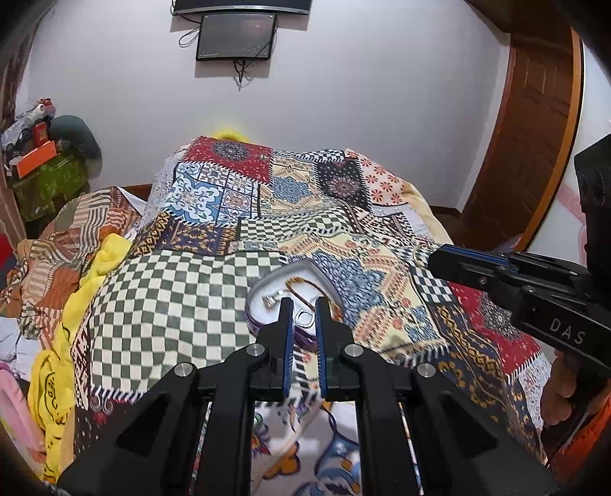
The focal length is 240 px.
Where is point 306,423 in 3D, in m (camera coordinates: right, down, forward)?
(0.001, 0.150, 0.156)

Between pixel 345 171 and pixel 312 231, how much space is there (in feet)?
1.351

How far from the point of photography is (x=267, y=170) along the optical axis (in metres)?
0.646

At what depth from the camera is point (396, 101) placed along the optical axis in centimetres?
127.1

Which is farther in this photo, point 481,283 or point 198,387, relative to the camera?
point 481,283

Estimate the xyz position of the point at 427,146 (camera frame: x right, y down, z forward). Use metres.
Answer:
(0.946, -0.773, 1.536)

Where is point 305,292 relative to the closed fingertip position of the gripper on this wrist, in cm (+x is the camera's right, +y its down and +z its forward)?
(-0.1, 1.6, 12.2)

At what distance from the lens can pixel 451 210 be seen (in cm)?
201.1

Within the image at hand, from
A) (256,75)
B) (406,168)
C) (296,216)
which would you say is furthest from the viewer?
(406,168)

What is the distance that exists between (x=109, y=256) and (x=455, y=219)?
2.447m

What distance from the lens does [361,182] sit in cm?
69.0

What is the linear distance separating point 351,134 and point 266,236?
4.218ft

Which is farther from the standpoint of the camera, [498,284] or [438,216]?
[438,216]

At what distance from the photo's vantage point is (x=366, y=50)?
1.018m

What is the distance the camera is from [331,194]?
634 millimetres

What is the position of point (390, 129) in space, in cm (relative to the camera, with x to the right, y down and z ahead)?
(58.3, -80.7, 140.6)

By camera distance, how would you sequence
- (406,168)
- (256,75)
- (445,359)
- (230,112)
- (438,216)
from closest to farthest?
(445,359) → (256,75) → (230,112) → (406,168) → (438,216)

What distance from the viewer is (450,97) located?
1.270 meters

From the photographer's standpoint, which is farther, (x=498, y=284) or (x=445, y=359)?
(x=445, y=359)

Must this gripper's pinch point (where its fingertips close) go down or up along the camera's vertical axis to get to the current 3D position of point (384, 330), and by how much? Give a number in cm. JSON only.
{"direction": "down", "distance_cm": 5.3}

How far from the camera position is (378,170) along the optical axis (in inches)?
28.34

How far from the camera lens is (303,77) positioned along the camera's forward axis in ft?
3.588

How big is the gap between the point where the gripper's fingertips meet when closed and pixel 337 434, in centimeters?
11.5

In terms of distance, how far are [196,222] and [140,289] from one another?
0.212m

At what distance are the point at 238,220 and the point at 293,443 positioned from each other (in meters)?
0.392

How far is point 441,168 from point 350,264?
6.183 feet

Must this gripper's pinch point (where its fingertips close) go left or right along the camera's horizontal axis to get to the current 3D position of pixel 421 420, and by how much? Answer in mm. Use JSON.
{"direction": "right", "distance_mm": 35}
